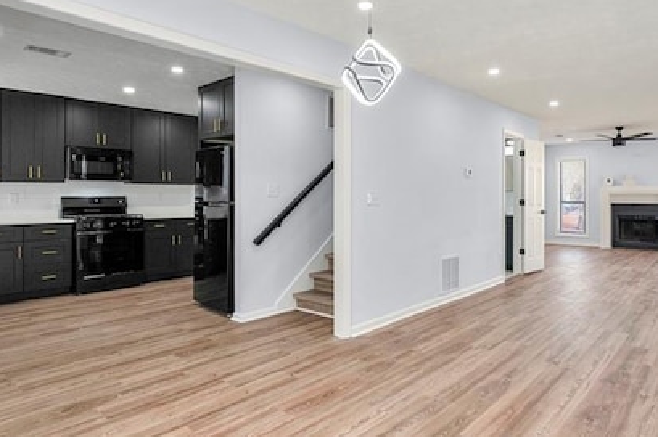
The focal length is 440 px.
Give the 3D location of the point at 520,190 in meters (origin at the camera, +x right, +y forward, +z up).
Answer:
(3.26, 7.21, 0.48)

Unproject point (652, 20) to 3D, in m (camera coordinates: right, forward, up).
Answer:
(2.55, 3.19, 1.56)

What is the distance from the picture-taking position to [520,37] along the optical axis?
12.1 ft

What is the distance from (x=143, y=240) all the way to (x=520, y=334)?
17.1 feet

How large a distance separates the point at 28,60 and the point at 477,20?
433 cm

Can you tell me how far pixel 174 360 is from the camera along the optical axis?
368 centimetres

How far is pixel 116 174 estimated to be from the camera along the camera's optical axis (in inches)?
262

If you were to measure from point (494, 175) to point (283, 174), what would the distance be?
3.18 meters

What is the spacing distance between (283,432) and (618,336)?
323cm

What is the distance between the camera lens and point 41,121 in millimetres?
6050

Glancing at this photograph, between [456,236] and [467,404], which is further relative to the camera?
[456,236]

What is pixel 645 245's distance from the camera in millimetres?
9743

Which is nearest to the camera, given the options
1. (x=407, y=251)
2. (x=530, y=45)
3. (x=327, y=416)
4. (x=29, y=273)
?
(x=327, y=416)

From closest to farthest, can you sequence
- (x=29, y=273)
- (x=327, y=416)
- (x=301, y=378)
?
(x=327, y=416)
(x=301, y=378)
(x=29, y=273)

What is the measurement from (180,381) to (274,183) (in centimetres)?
232

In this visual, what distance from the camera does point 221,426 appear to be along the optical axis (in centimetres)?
264

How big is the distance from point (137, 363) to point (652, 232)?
10865mm

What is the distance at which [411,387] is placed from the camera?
3.03 meters

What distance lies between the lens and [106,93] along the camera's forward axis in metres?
6.01

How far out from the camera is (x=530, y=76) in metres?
4.83

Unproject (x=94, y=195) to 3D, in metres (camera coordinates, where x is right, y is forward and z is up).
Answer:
(-3.36, 6.79, 0.36)

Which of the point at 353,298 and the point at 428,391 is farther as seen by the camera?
the point at 353,298

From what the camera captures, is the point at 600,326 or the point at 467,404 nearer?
the point at 467,404
